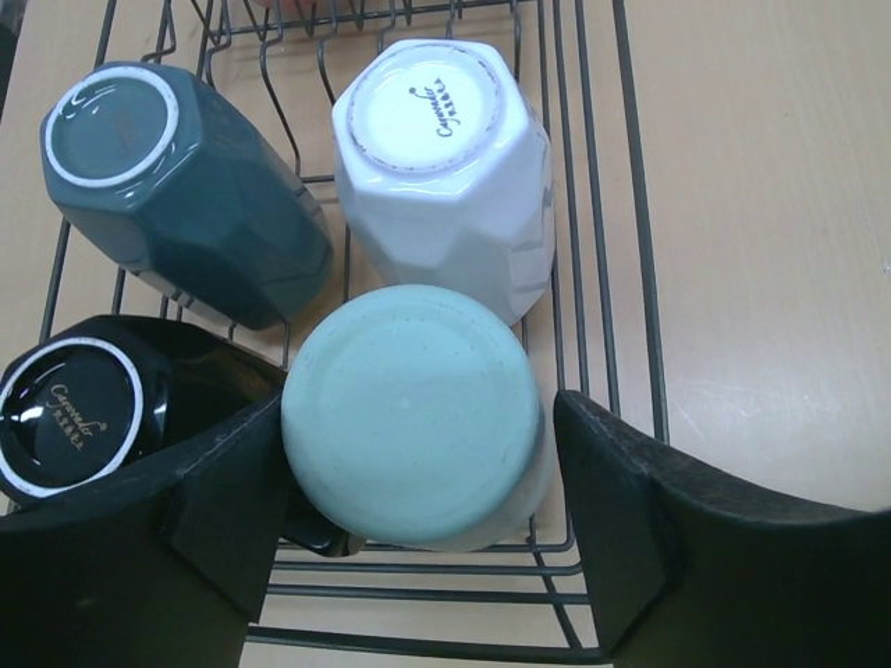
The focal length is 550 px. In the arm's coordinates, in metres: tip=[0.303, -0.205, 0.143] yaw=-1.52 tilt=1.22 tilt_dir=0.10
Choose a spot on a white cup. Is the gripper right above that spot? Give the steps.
White cup: pixel (443, 146)
Where the gripper would land: (428, 401)
Offset right in the image ≈ 0.007 m
Offset up in the image ≈ 0.071 m
Image right, in the arm's axes = (cos(yaw), sin(yaw)) = (cos(-1.52), sin(-1.52)) = (0.051, -0.999)
Image up, in the arm's axes = (-sin(yaw), cos(yaw)) = (0.999, 0.051)
Move = offset right · image right + offset up · image up = 0.007 · (0.051, -0.999) + 0.071 · (0.999, 0.051) = (0.071, -0.003) m
Target = tip + move = (0.303, -0.205) + (0.071, -0.003) = (0.374, -0.208) m
Length of the move = √(0.071² + (-0.003)²) = 0.071 m
Lined up (within 0.02 m)? 0.071 ≥ 0.02, so no
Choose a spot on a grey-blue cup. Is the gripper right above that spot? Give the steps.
Grey-blue cup: pixel (159, 170)
Where the gripper would land: (428, 401)
Offset right in the image ≈ -0.086 m
Offset up in the image ≈ 0.075 m
Image right, in the arm's axes = (cos(yaw), sin(yaw)) = (cos(-1.52), sin(-1.52)) = (0.051, -0.999)
Image up, in the arm's axes = (-sin(yaw), cos(yaw)) = (0.999, 0.051)
Move = offset right · image right + offset up · image up = -0.086 · (0.051, -0.999) + 0.075 · (0.999, 0.051) = (0.071, 0.090) m
Target = tip + move = (0.303, -0.205) + (0.071, 0.090) = (0.374, -0.115) m
Length of the move = √(0.071² + 0.090²) = 0.115 m
Lined up (within 0.02 m)? 0.115 ≥ 0.02, so no
